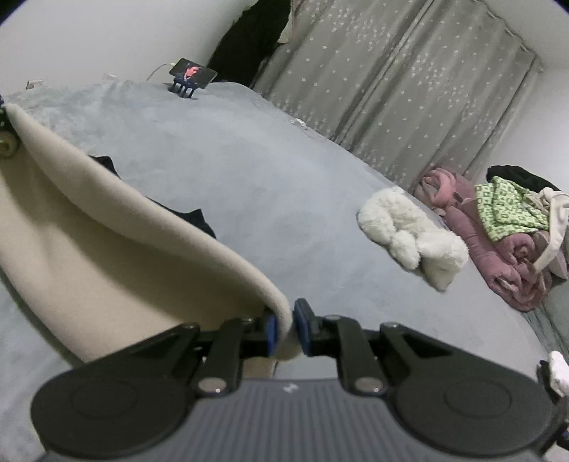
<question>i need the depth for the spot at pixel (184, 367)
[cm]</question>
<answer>~6.7 cm</answer>
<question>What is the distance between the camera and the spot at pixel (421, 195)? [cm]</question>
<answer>~212.8 cm</answer>
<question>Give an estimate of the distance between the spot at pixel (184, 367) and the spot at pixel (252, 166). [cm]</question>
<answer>~47.4 cm</answer>
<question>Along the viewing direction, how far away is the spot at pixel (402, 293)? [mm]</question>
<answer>~416 mm</answer>
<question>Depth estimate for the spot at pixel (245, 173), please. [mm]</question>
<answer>~457 mm</answer>
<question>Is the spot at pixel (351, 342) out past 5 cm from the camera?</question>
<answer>yes</answer>
